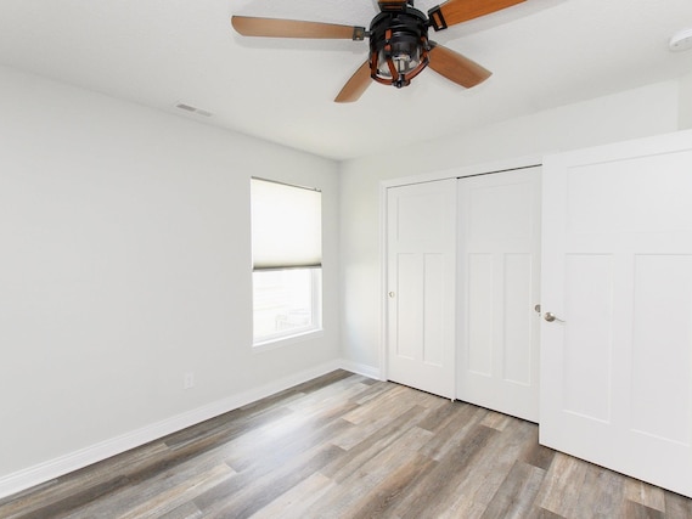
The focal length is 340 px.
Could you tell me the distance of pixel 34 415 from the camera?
219 centimetres

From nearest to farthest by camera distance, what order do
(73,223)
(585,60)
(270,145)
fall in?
1. (585,60)
2. (73,223)
3. (270,145)

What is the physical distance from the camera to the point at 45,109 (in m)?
2.21

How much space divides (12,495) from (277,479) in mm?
1507

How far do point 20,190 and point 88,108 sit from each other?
672mm

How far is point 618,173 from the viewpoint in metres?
2.04

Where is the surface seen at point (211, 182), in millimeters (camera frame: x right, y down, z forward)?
(-1145, -654, 2984)

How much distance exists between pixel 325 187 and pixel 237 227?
122 centimetres

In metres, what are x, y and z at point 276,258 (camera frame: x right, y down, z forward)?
(-0.70, -0.01, 3.53)

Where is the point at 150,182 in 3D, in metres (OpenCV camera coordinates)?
(-1.46, -0.58, 2.65)

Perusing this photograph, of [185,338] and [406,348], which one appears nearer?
[185,338]

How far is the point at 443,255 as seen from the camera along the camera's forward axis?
3.21 meters

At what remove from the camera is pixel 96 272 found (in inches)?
95.2

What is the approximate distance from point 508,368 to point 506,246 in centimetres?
104

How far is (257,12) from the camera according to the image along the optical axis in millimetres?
1579

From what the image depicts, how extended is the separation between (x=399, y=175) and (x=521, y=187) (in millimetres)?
1223

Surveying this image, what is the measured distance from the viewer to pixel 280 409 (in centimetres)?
307

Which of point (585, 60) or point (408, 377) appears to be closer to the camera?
point (585, 60)

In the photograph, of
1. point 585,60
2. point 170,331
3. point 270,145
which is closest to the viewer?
point 585,60

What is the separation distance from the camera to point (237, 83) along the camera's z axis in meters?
2.23

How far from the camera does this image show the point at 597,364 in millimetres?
2138

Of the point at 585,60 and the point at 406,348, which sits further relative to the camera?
the point at 406,348

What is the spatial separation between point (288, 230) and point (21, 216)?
2007mm
